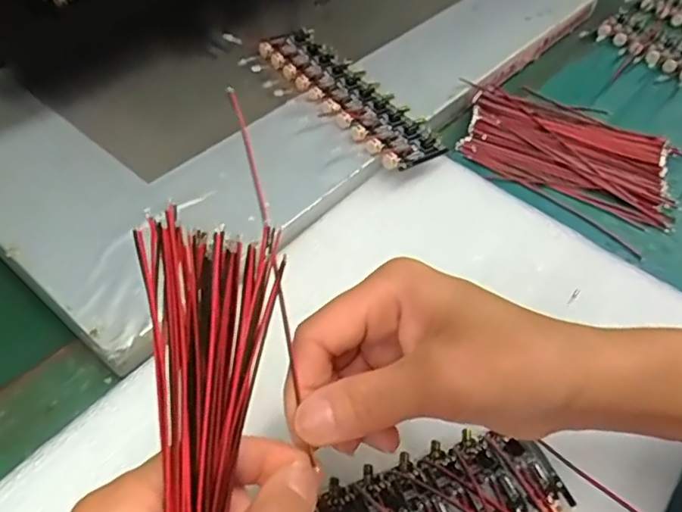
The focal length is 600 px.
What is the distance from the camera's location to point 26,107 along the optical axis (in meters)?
0.375

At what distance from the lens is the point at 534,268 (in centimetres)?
33.8

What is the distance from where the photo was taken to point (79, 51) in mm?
458

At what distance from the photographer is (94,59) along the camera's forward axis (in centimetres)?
46.5

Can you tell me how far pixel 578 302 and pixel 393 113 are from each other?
0.168 metres

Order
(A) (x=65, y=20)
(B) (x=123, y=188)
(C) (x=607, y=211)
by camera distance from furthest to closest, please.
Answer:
1. (A) (x=65, y=20)
2. (C) (x=607, y=211)
3. (B) (x=123, y=188)

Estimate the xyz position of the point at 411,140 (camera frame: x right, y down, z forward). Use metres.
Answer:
(0.045, -0.074, 0.380)

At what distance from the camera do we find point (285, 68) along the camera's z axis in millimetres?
417

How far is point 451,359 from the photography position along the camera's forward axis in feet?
0.583

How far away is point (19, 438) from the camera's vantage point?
263 millimetres

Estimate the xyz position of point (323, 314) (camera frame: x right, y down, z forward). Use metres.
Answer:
(-0.006, 0.019, 0.198)

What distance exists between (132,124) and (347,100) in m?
0.147

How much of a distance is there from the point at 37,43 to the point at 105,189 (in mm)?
187

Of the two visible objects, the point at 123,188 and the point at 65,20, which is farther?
the point at 65,20

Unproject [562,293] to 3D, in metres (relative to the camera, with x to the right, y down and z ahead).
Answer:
(0.122, 0.021, 0.329)

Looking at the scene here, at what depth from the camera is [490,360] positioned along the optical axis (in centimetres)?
17.6

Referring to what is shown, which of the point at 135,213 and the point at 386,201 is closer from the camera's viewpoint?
the point at 135,213

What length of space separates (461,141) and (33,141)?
0.275 metres

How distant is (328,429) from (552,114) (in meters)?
0.325

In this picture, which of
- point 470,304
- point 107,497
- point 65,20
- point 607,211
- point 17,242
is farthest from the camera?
point 65,20

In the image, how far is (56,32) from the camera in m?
0.446

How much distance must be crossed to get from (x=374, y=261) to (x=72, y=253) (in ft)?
0.521

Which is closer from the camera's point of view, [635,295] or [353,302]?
[353,302]
